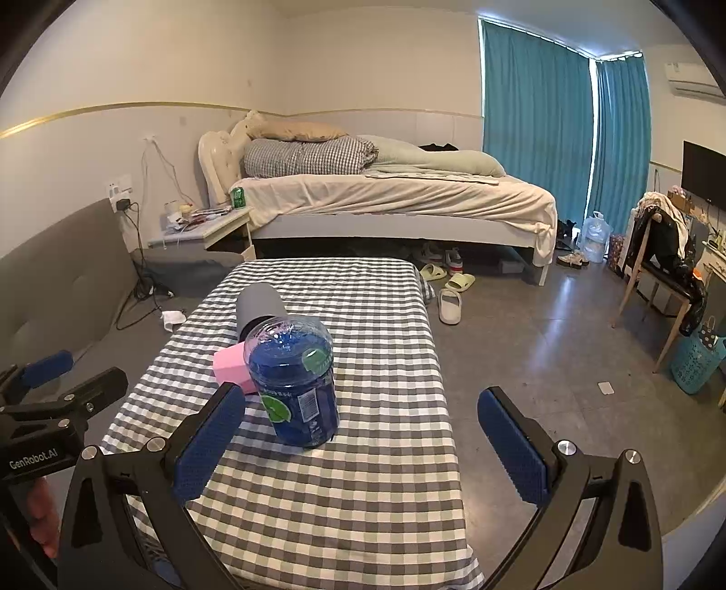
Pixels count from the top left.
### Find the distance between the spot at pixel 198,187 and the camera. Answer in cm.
I'd say 140.8 cm.

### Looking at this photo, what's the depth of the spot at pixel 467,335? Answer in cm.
Roughly 118.6 cm.

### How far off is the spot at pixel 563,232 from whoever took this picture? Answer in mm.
Close to 2571 mm.

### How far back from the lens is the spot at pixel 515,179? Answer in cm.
Somewhere near 169.7 cm.

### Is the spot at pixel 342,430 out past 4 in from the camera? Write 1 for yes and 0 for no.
1

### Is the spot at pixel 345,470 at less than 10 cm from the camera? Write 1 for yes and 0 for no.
0

